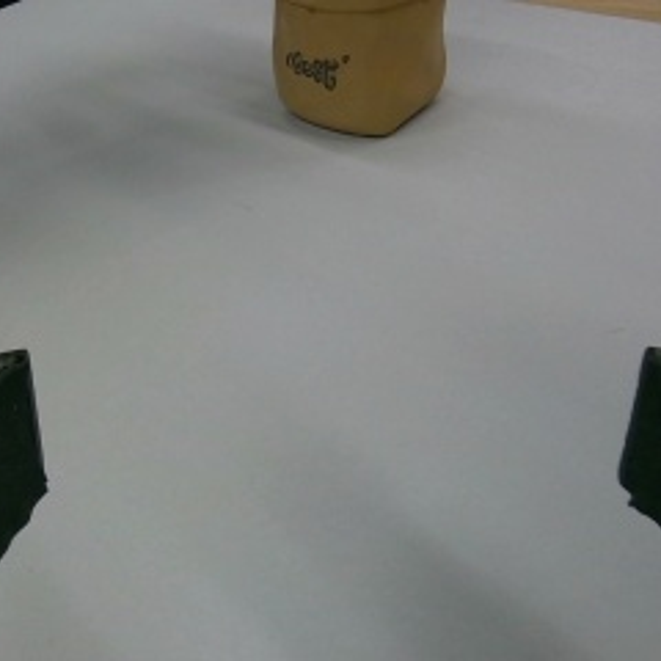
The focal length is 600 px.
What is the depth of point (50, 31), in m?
0.488
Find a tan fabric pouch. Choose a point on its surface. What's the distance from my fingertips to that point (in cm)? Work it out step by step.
Where the fingertips would meet: pixel (321, 365), depth ≈ 11.2 cm
Tan fabric pouch: pixel (359, 48), depth ≈ 25.6 cm
Forward = object depth - fingertip depth = 25.6 - 11.2 = 14.4 cm
Right of the fingertips ≈ 2.8 cm
Down from the fingertips ≈ -12.8 cm
Total distance = √(forward² + right² + down²) = √(14.4² + 2.8² + (-12.8)²) = 19.5 cm
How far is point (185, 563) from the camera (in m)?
0.154
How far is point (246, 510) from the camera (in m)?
0.162
